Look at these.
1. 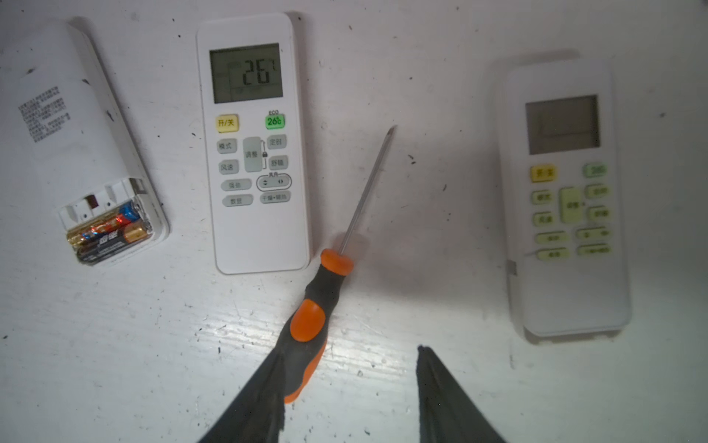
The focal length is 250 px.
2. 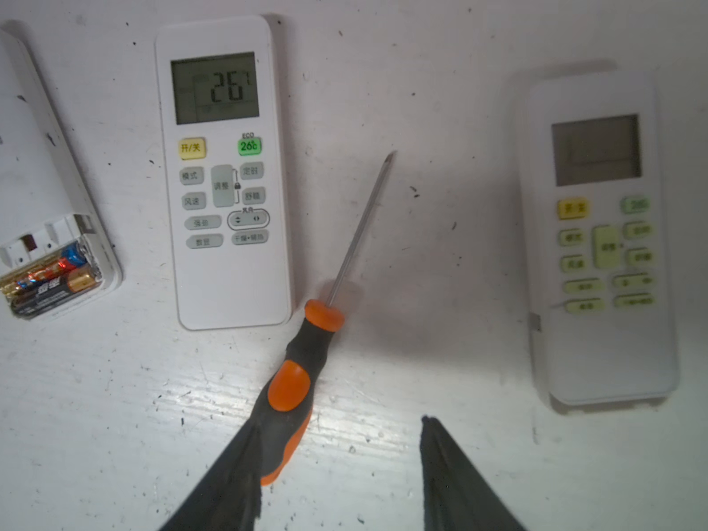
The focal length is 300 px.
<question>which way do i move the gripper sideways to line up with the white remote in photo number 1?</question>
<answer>left</answer>
